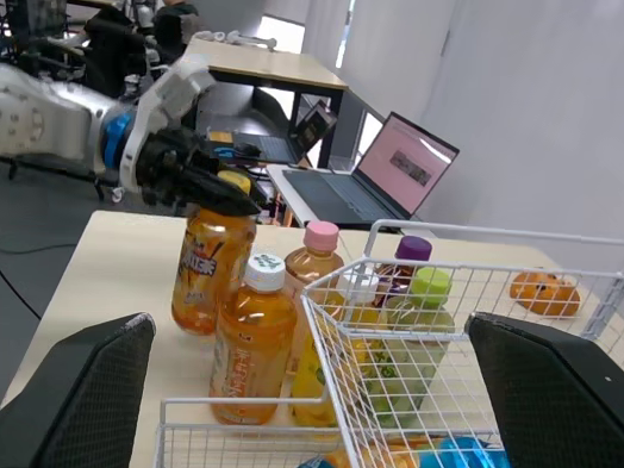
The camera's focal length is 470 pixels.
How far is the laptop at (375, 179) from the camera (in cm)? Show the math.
True size ≈ 33.9 cm
Opposite edges: (320, 210), (444, 141)
Apparent size = √((444 − 320)² + (210 − 141)²) = 142 px
Depth = focal length × true size / apparent size = 470 × 33.9 / 142 = 112.2 cm
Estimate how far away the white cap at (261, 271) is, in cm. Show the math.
True size ≈ 3.2 cm
Opposite edges: (245, 269), (285, 275)
Apparent size = √((285 − 245)² + (275 − 269)²) = 40 px
Depth = focal length × true size / apparent size = 470 × 3.2 / 40 = 37.6 cm
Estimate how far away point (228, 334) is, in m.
0.379
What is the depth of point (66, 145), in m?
0.375
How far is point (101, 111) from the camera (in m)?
0.373
